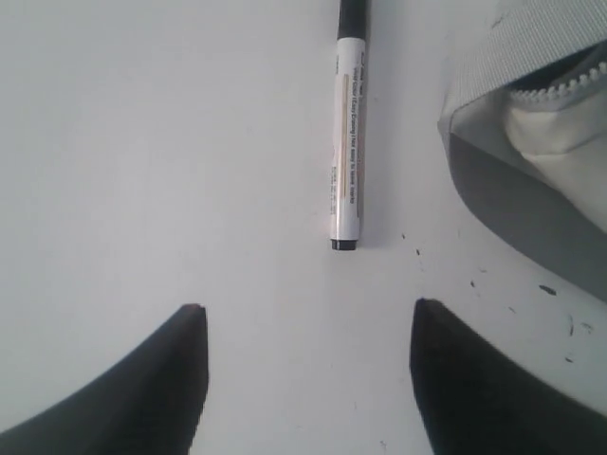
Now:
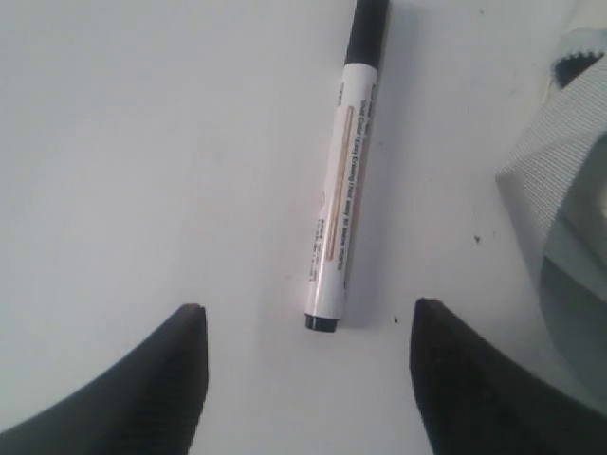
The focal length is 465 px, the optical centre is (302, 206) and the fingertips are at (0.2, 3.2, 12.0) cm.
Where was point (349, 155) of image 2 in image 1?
[349, 114]
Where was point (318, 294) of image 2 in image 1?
[338, 223]
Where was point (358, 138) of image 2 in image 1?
[354, 99]
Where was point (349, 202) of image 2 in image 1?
[353, 150]
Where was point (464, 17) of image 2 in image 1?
out of view
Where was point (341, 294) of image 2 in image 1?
[357, 221]
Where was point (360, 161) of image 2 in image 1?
[359, 117]
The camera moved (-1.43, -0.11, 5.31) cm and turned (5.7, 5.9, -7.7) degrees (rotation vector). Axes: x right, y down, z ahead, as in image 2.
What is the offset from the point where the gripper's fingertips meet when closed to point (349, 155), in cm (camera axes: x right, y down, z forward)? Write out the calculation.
Match in image 1: (349, 114)
Lens distortion: small
With the camera's turn undone = (349, 114) rotated by (-5.7, -5.9, 7.7) degrees = (309, 165)
Shift in x = 309 − 349 = -40 px
Pixels from centre = 309 − 302 = 7 px
Depth = (focal length × move right − pixels from centre × move ahead) ÷ shift = (465 × (-1.43) − 7 × 5.31) ÷ (-40) = (-664.95 − 37.17) ÷ (-40) = -702.12 ÷ (-40) = 17.6 cm
Right of the camera = (x − centre x) × depth ÷ focal length = (349 − 302) × 17.6 ÷ 465 = 1.8 cm
Down from the camera = (y − centre y) × depth ÷ focal length = (155 − 206) × 17.6 ÷ 465 = -1.9 cm
Offset = (right, down, depth) − fingertips = (1.8, -1.9, 17.6) − (0.2, 3.2, 12.0) = (1.6, -5.1, 5.6) cm
Between the fingers? no
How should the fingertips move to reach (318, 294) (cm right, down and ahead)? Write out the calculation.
Match in image 1: (338, 223)
Lens distortion: small
With the camera's turn undone = (338, 223) rotated by (-5.7, -5.9, 7.7) degrees = (285, 271)
Shift in x = 285 − 318 = -33 px
Pixels from centre = 285 − 302 = -17 px
Depth = (focal length × move right − pixels from centre × move ahead) ÷ shift = (465 × (-1.43) − (-17) × 5.31) ÷ (-33) = (-664.95 − (-90.27)) ÷ (-33) = -574.68 ÷ (-33) = 17.4 cm
Right of the camera = (x − centre x) × depth ÷ focal length = (318 − 302) × 17.4 ÷ 465 = 0.6 cm
Down from the camera = (y − centre y) × depth ÷ focal length = (294 − 206) × 17.4 ÷ 465 = 3.3 cm
Offset = (right, down, depth) − fingertips = (0.6, 3.3, 17.4) − (0.2, 3.2, 12.0) = (0.4, 0.1, 5.4) cm
Between the fingers? no
